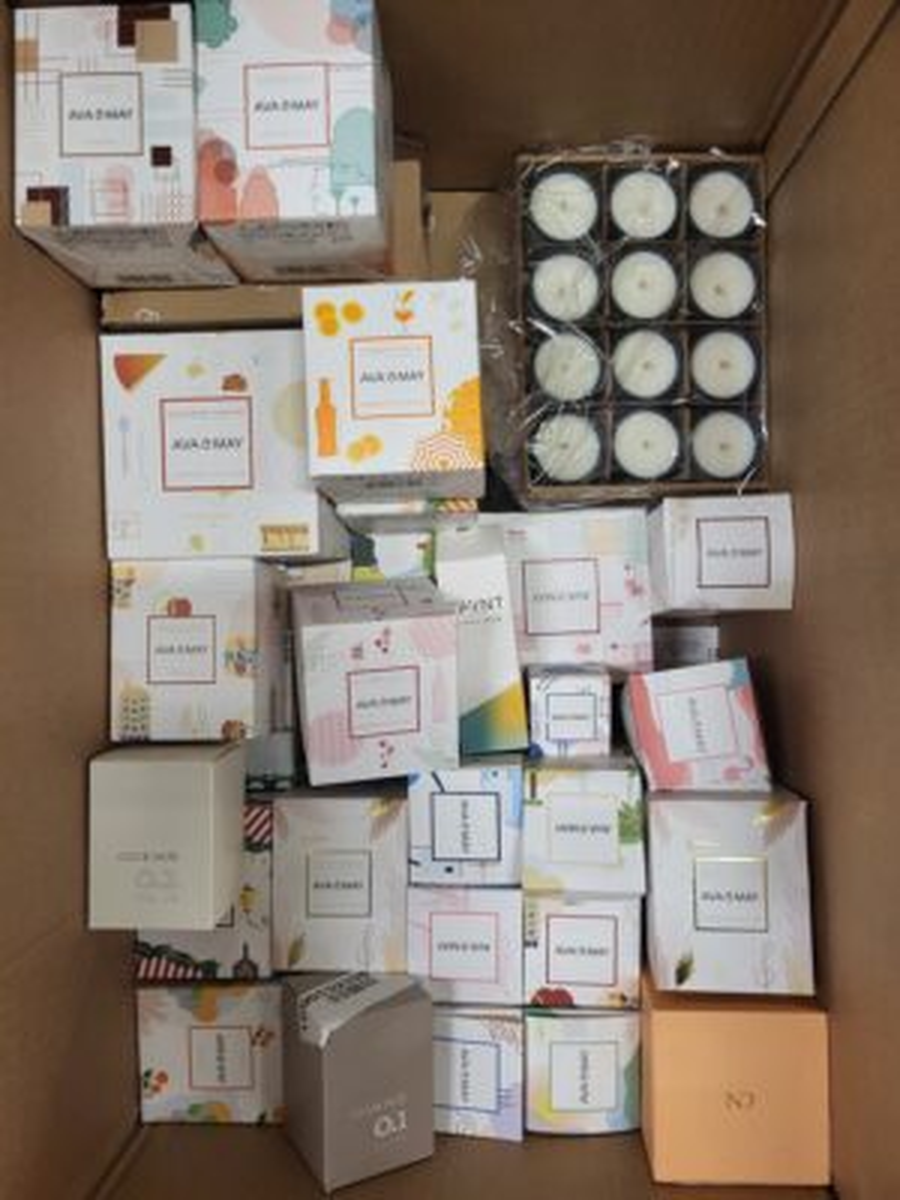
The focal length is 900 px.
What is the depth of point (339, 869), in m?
0.688
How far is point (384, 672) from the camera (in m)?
0.611
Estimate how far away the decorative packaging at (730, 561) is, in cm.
65.5
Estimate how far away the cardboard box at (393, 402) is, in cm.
47.1
